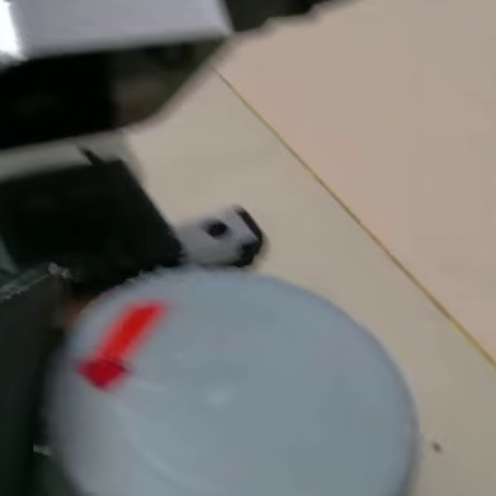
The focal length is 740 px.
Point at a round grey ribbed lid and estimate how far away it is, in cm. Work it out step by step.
Pixel: (244, 452)
Endpoints: (48, 409), (415, 443)
Apparent span = √((415 - 48)² + (443 - 409)²) = 369 px
Physical span ≈ 4.3 cm
Depth = focal length × physical span / apparent span = 740 × 4.3 / 369 = 8.6 cm
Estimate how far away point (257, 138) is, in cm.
49.5
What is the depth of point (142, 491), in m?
0.08
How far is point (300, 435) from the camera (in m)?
0.08
